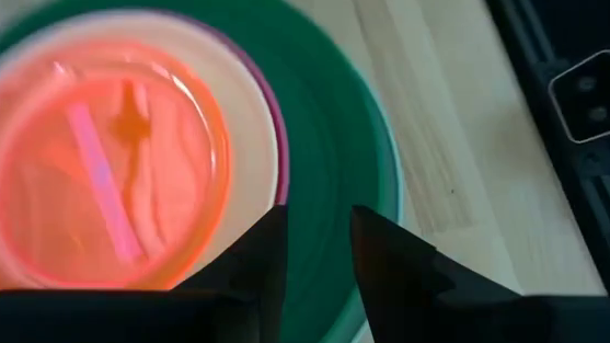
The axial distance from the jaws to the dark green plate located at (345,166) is 90 mm.
